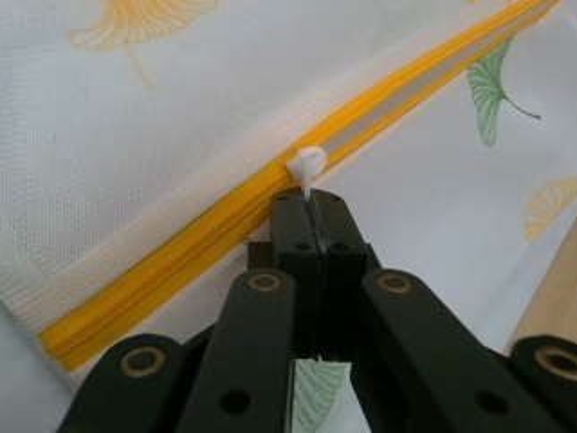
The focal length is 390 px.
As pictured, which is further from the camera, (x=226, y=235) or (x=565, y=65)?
(x=565, y=65)

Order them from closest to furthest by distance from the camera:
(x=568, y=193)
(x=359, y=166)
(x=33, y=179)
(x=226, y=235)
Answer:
(x=33, y=179) < (x=226, y=235) < (x=359, y=166) < (x=568, y=193)

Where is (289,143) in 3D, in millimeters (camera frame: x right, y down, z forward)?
(0, -25, 134)

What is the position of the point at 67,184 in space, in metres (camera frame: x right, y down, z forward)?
(-0.054, -0.008, 0.092)

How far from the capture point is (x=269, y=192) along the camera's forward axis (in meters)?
0.12

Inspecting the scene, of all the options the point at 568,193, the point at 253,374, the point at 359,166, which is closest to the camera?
the point at 253,374

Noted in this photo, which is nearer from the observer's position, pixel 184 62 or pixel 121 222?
pixel 121 222

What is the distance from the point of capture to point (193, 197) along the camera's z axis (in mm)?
105

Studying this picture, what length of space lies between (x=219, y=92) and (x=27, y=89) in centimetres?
5.7

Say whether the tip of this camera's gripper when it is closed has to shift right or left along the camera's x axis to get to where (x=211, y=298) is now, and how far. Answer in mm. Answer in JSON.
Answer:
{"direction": "left", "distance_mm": 24}

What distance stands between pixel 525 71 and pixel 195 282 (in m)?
0.22

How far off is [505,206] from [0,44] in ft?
0.71

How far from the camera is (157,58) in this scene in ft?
0.41

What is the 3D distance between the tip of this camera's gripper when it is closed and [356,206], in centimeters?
5.2

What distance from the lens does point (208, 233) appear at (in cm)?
10.6

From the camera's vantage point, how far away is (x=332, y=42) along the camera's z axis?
0.524ft

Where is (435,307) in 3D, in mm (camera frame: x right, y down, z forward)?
(24, 15, 67)

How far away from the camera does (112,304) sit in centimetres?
9.2

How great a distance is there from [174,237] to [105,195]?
21 millimetres

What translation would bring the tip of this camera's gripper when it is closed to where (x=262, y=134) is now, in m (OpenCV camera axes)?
(-0.012, -0.029, 0.017)

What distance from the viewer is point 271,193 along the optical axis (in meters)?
0.12

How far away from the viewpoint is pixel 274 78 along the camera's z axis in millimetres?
145

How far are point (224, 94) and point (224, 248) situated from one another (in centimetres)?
5.6

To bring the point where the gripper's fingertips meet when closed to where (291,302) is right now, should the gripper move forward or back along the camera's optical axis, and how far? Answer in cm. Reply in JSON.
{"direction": "back", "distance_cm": 4.4}

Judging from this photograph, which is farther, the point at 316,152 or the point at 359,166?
the point at 359,166

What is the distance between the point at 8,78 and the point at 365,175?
12.6cm

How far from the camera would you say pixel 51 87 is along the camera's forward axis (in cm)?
10.8
